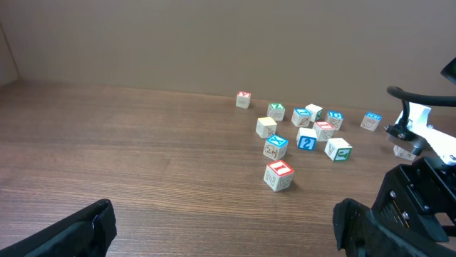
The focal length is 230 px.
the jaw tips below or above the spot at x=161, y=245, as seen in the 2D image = above
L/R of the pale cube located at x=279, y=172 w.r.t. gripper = right
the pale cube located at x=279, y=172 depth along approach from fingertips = 7.8 inches
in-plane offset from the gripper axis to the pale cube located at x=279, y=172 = right 2.9 inches, down 5.0 inches
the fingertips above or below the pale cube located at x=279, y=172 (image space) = below
